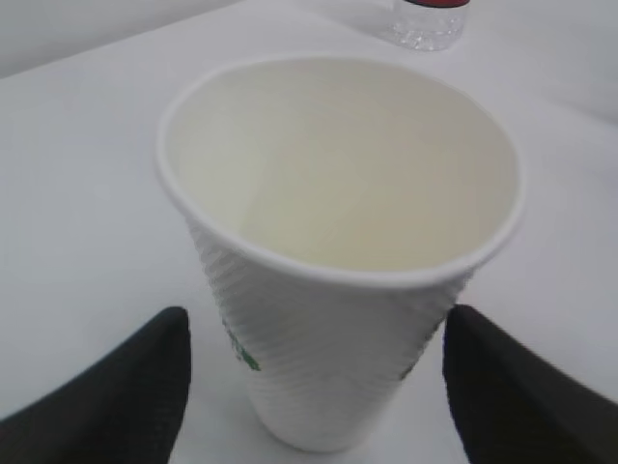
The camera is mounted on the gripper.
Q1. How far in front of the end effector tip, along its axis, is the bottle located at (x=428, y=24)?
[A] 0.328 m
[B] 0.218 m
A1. A

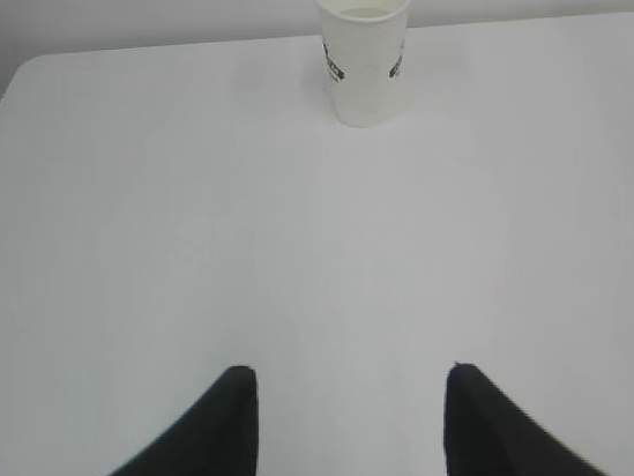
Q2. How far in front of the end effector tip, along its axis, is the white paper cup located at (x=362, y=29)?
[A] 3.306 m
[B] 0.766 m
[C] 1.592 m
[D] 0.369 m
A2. D

